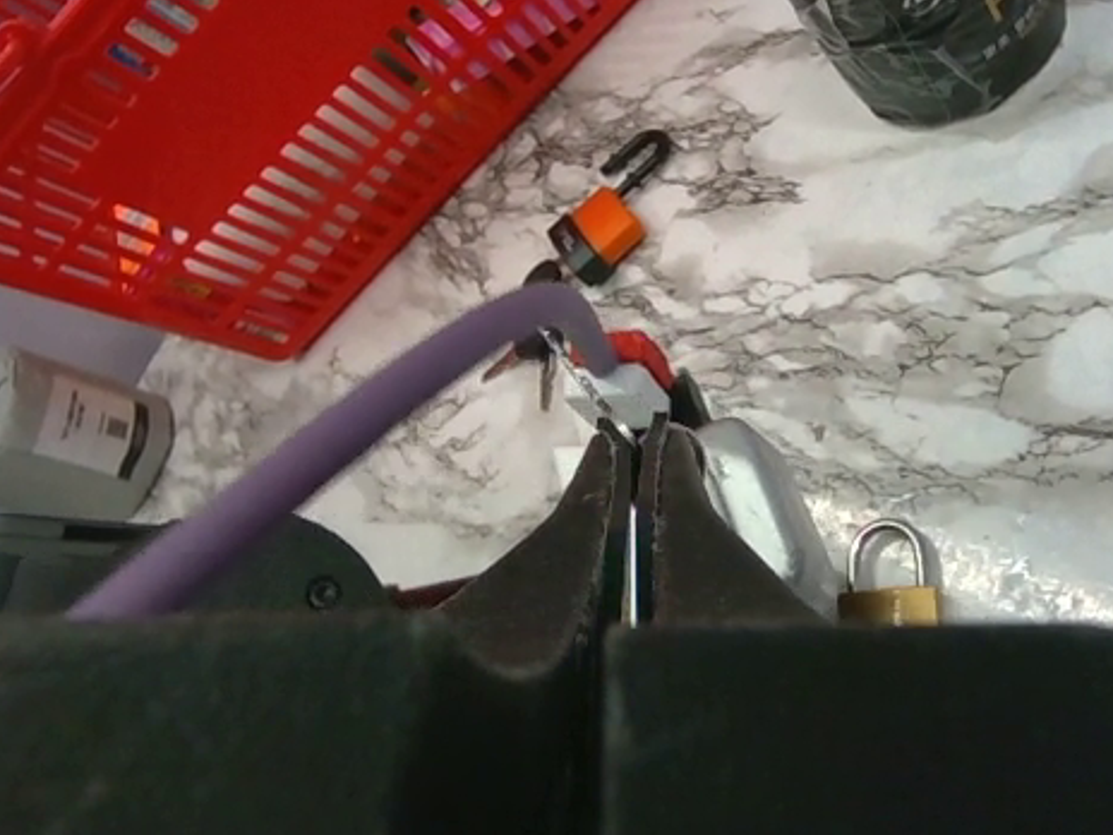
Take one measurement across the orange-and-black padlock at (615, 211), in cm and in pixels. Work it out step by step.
True size ≈ 9.1 cm
Edges: (569, 268), (672, 141)
Size in pixels = √((672 - 569)² + (268 - 141)²) = 164 px
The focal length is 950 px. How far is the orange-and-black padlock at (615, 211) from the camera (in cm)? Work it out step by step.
Depth = focal length × true size / size in pixels = 950 × 9.1 / 164 = 52.7 cm
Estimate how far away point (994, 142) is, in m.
0.40
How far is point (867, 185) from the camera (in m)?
0.43
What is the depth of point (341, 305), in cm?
62.4
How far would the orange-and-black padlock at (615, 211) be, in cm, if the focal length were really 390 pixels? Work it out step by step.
Depth = focal length × true size / size in pixels = 390 × 9.1 / 164 = 21.6 cm
